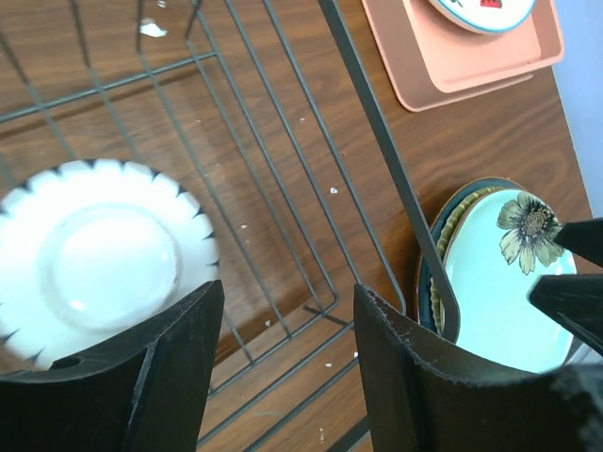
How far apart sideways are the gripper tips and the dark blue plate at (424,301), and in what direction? right: 104 mm
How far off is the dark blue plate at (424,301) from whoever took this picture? 298 mm
